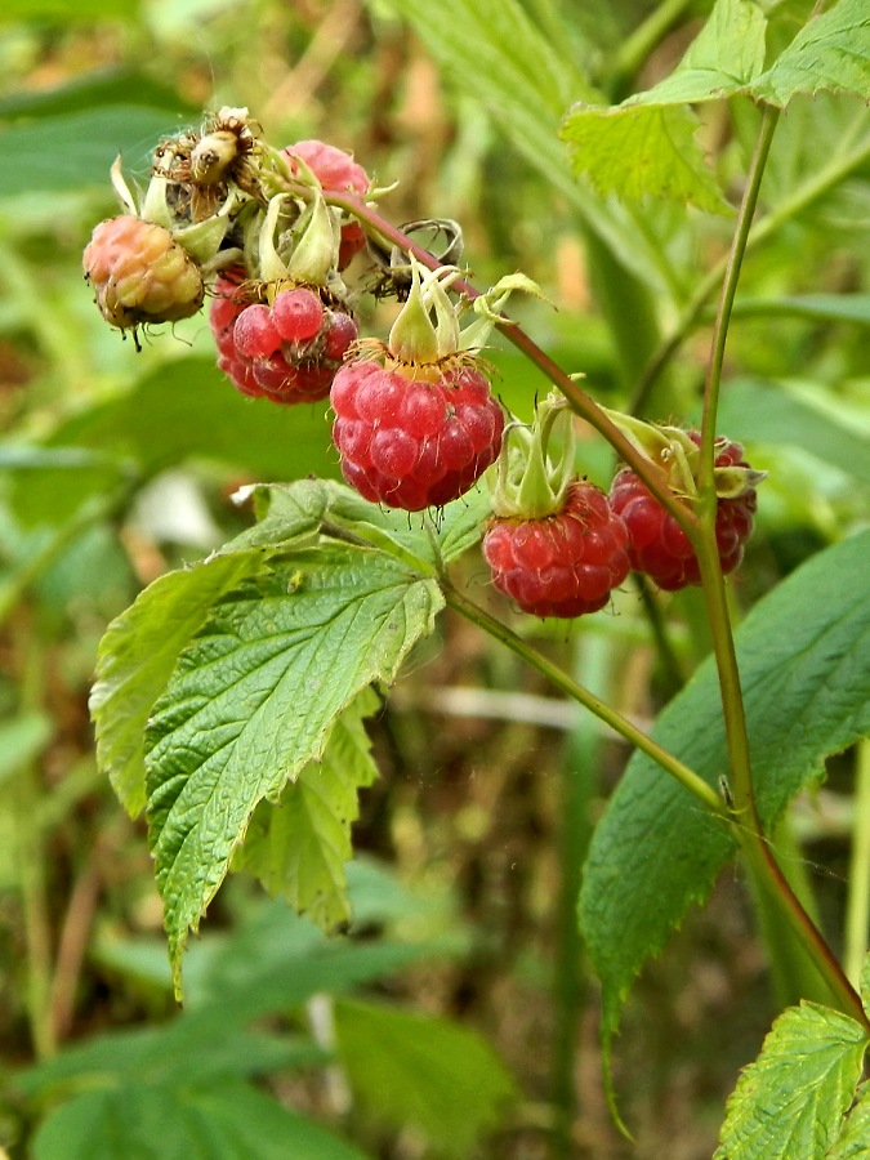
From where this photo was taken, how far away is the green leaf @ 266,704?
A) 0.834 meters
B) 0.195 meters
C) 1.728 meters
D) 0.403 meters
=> B
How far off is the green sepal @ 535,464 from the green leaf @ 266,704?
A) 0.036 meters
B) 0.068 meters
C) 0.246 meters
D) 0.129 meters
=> A
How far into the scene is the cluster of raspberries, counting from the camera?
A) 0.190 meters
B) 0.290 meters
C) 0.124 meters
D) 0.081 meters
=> A
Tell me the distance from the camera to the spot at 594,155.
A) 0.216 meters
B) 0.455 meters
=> A
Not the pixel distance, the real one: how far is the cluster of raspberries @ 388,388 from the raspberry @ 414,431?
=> 0.005 meters.
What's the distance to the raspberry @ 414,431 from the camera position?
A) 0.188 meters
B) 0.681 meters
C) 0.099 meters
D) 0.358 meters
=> A
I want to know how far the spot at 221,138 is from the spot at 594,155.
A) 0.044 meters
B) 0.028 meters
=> A
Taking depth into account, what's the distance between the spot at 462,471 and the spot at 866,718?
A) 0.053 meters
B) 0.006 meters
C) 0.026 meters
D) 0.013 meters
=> A
